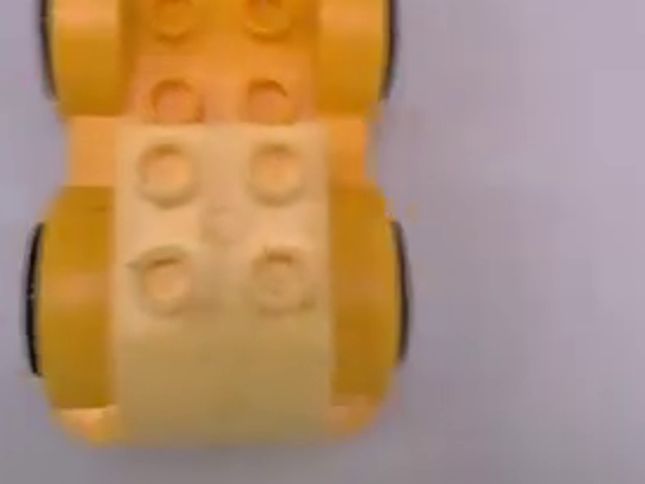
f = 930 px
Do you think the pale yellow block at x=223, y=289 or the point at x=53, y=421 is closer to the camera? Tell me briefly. The pale yellow block at x=223, y=289, it seems.
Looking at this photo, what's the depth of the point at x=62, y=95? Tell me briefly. Depth: 0.153 metres.
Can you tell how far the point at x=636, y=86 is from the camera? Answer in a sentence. It's roughly 0.189 metres from the lens.
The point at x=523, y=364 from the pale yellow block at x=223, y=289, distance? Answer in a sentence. My estimate is 0.070 metres.
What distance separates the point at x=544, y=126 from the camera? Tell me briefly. 0.186 metres from the camera.
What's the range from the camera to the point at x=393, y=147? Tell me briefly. 0.182 metres, roughly.
